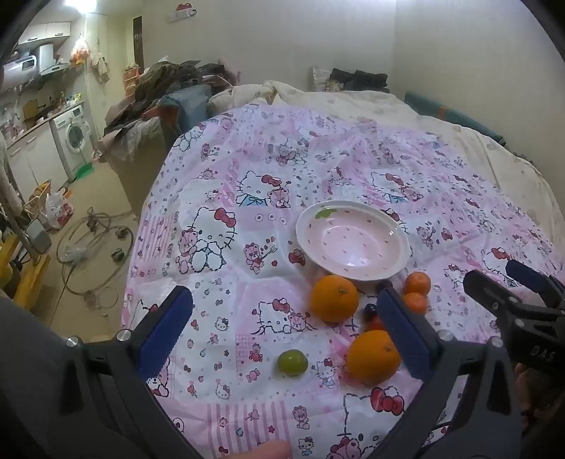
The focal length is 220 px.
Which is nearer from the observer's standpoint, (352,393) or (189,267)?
(352,393)

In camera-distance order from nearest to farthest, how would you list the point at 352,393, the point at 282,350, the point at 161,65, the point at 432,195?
the point at 352,393 → the point at 282,350 → the point at 432,195 → the point at 161,65

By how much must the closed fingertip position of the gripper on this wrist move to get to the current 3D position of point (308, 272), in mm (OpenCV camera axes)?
(36, 33, 184)

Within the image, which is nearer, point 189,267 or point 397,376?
point 397,376

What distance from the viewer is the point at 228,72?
1111mm

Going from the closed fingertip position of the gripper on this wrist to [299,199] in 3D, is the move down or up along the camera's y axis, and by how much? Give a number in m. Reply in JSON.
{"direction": "up", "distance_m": 0.090}

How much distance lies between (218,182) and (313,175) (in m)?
0.220

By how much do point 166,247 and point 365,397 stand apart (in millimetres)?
364

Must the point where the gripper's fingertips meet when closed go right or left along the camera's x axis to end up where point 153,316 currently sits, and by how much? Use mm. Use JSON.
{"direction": "left", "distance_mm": 54}

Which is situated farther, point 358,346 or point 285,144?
point 285,144

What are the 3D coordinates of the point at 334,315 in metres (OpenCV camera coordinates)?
(0.061, 0.108, 0.242)

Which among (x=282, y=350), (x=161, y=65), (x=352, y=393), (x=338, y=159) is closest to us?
(x=352, y=393)

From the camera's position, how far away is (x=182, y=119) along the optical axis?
1.542ft

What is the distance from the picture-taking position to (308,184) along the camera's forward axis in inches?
18.30

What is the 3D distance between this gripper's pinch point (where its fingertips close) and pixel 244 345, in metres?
0.140

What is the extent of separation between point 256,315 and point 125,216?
1.317 metres

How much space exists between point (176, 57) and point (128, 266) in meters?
1.413

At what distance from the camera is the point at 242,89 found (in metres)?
0.879

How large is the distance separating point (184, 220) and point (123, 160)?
575 millimetres

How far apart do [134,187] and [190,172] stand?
0.541m

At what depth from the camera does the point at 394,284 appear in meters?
0.301

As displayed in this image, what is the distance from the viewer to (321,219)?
403mm

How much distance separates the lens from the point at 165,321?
0.075 m

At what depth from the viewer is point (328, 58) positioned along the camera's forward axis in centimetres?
131.3

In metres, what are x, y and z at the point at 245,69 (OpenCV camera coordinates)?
(-0.275, -1.131, 1.259)

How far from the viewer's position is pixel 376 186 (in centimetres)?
50.6

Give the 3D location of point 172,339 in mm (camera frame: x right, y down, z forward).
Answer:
(-49, 50, 77)
